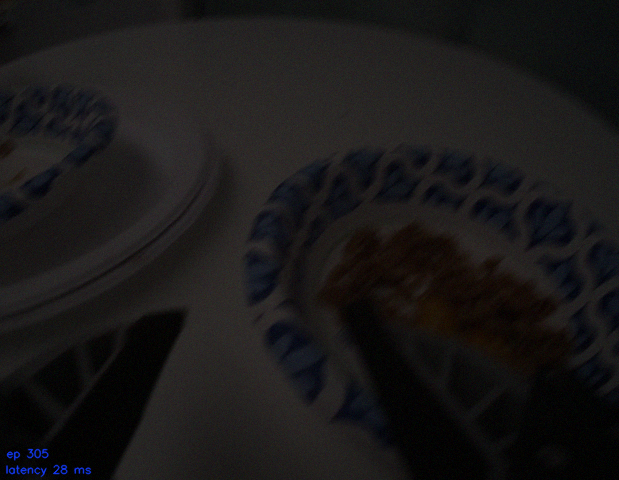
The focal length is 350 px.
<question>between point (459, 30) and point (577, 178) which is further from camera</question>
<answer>point (459, 30)</answer>
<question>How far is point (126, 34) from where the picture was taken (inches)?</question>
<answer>22.3 inches</answer>
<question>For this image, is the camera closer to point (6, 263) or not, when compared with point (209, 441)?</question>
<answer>no</answer>
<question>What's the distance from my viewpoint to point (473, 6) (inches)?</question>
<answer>24.9 inches</answer>
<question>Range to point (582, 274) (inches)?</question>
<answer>6.6 inches</answer>
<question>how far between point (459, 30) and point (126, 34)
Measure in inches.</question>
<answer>26.0 inches</answer>
